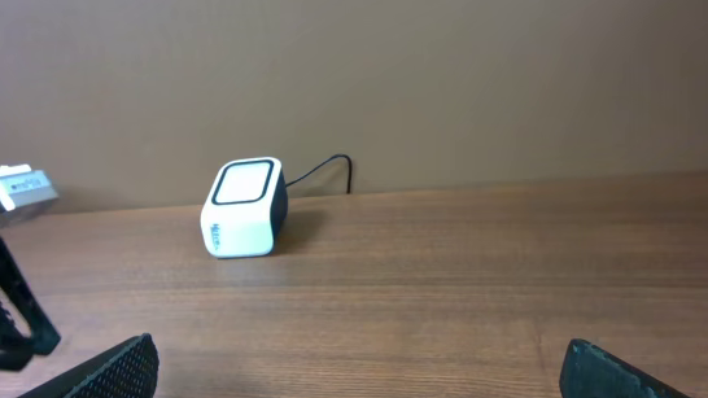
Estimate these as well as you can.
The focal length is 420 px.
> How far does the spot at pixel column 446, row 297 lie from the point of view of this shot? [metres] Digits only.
0.395
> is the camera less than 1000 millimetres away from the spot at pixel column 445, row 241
Yep
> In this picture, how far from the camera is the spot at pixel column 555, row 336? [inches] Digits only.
13.1
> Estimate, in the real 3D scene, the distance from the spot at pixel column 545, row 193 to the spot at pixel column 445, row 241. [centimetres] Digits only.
17.7
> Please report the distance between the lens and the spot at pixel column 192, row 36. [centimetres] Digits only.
58.6
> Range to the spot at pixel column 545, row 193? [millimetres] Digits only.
559
